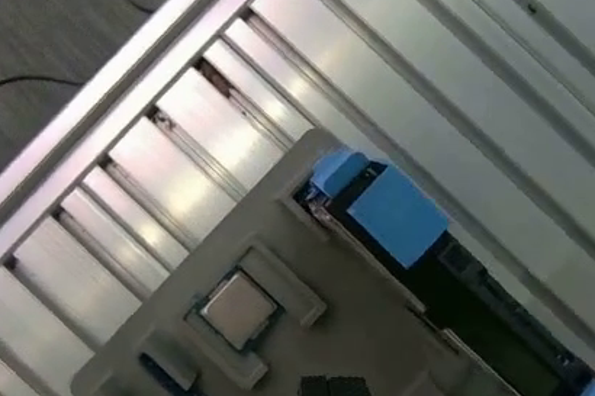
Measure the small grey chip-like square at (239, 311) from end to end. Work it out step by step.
True size ≈ 3.3 cm
Edges: (217, 289), (260, 332)
Size in pixels = √((260 − 217)² + (332 − 289)²) = 61 px
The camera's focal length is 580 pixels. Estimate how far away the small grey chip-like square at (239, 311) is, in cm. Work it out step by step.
Distance from the camera = focal length × true size ÷ size in pixels = 580 × 3.3 ÷ 61 = 31.4 cm
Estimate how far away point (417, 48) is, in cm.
34.2
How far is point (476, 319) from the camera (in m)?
0.181
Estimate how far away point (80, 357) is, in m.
0.333
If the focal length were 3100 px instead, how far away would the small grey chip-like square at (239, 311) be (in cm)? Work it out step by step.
Distance from the camera = focal length × true size ÷ size in pixels = 3100 × 3.3 ÷ 61 = 167.7 cm
